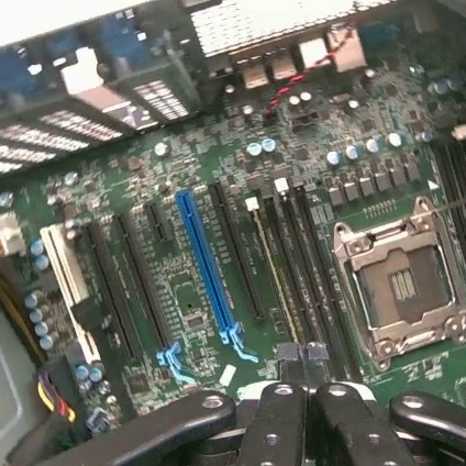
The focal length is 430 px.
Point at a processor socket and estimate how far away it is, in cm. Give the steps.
Location: (405, 284)
Edges: (383, 225), (422, 346)
Size in pixels = √((422 - 383)² + (346 - 225)²) = 127 px
True size ≈ 8.4 cm
Depth = focal length × true size / size in pixels = 430 × 8.4 / 127 = 28.4 cm
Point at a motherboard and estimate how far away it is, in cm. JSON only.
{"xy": [333, 207], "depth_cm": 27.8}
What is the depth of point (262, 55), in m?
0.252
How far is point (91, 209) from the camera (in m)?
0.269
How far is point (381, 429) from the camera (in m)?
0.086
